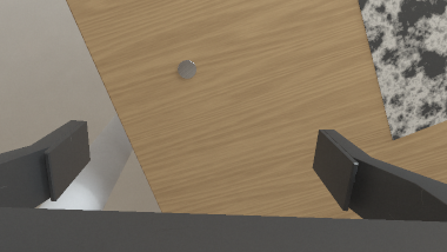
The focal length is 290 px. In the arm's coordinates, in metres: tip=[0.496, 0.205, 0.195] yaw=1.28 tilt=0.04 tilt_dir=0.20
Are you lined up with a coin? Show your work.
Coin: at (187, 69)
Going straight down, the gripper lands at: (202, 61)
Gap right in the picture ~ -0.018 m
Gap up in the picture ~ -0.010 m
Picture right, in the arm's axes = (cos(yaw), sin(yaw)) = (cos(1.28), sin(1.28)) = (0.287, 0.958)
Picture up, in the arm's axes = (-sin(yaw), cos(yaw)) = (-0.958, 0.287)
Move = gap right * picture right + gap up * picture up = -0.018 * (0.287, 0.958) + (-0.010) * (-0.958, 0.287) = (0.004, -0.020) m
Goal = tip + move = (0.496, 0.205) + (0.004, -0.020) = (0.500, 0.185) m
Distance to move = sqrt(0.004**2 + (-0.020)**2) = 0.02040 m
Lined up (within 0.02 m)? 0.02040 >= 0.02, so no
